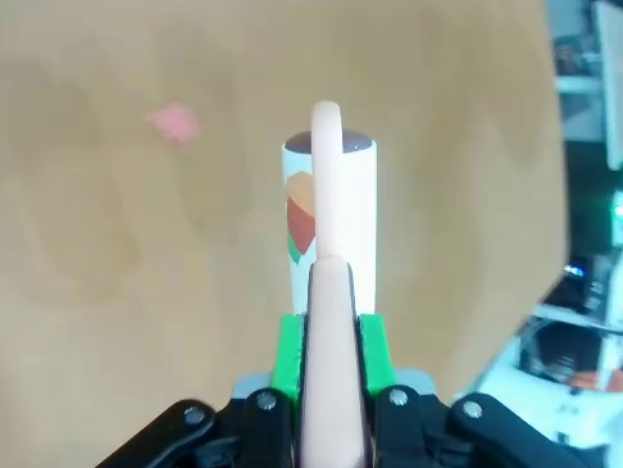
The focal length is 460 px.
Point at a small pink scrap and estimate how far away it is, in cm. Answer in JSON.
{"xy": [176, 126], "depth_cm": 28.5}
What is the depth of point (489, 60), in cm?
56.8
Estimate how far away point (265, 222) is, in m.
0.344
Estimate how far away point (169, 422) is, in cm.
10.0
